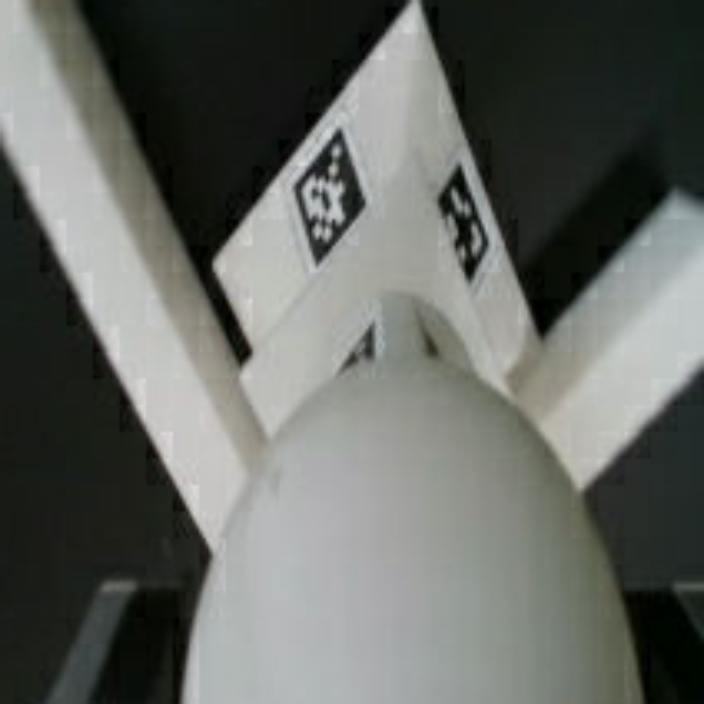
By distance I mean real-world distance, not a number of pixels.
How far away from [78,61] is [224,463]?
0.273ft

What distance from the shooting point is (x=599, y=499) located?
0.211 metres

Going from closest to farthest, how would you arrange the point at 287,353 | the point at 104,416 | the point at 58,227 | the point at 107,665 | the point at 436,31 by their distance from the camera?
1. the point at 107,665
2. the point at 287,353
3. the point at 58,227
4. the point at 436,31
5. the point at 104,416

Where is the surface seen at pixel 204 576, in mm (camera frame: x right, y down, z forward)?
(-61, 52, 218)

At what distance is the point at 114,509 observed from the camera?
212 millimetres

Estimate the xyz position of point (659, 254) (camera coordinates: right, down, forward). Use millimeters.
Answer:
(103, -19, 175)

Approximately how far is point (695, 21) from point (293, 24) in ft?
0.452

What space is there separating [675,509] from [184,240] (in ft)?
0.662

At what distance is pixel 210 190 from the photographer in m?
0.188

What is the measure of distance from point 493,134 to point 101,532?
0.175 metres

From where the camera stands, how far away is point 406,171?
0.419 ft

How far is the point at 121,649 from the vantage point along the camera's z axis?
2.99 inches

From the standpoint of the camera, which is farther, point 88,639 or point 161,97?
point 161,97

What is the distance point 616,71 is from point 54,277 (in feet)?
0.669

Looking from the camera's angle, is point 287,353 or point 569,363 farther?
point 569,363

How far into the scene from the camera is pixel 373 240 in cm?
13.0

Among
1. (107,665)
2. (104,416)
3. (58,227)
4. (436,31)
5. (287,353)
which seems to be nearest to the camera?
(107,665)

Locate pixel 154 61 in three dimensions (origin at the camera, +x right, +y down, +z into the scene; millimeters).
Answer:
(-67, -56, 180)

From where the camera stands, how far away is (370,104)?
171 mm

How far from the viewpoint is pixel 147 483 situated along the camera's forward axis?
209mm

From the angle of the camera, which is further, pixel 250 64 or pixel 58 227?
pixel 250 64

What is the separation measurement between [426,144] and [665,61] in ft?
0.286

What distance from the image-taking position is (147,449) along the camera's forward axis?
8.14 inches
